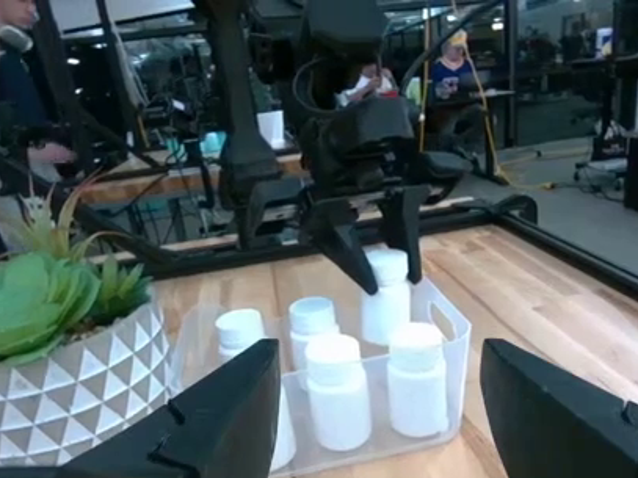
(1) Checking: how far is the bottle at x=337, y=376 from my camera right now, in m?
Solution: 0.310 meters
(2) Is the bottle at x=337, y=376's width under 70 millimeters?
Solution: yes
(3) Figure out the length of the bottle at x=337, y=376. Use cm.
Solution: 7.6 centimeters
